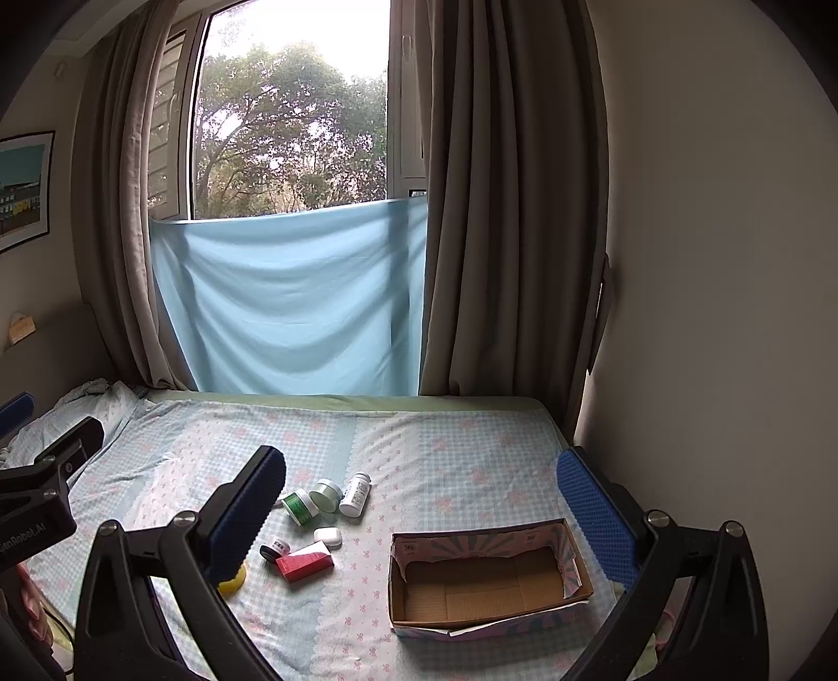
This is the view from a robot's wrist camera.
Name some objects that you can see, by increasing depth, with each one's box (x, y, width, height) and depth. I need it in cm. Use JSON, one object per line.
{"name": "yellow round object", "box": [217, 564, 30, 32], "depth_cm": 42.1}
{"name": "open cardboard box", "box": [388, 519, 205, 121], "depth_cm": 48.0}
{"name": "red and white box", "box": [276, 541, 58, 42], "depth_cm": 48.0}
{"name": "pale green round container", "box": [309, 479, 34, 34], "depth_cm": 62.3}
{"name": "brown curtain", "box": [415, 0, 192, 435], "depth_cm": 66.2}
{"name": "white pill bottle", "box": [339, 472, 32, 46], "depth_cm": 66.5}
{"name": "light blue cloth", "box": [150, 197, 277, 199], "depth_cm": 114.4}

